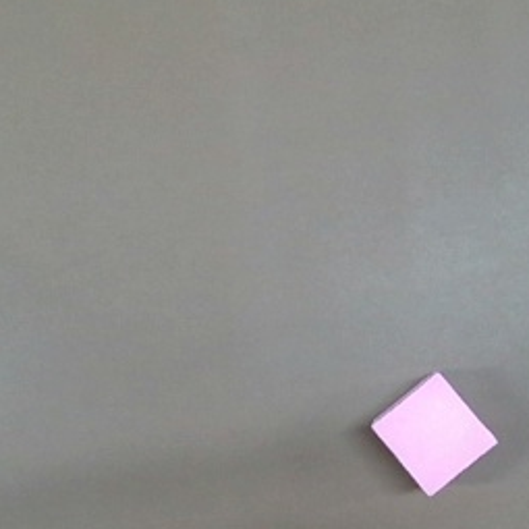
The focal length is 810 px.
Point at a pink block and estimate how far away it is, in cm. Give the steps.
Location: (436, 436)
Edges: (403, 396), (464, 469)
Size in pixels = √((464 − 403)² + (469 − 396)²) = 95 px
Real size ≈ 6.4 cm
Distance = focal length × real size ÷ size in pixels = 810 × 6.4 ÷ 95 = 54.6 cm
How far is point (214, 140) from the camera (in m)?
0.60
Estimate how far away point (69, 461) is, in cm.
62.3
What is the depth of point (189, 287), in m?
0.61
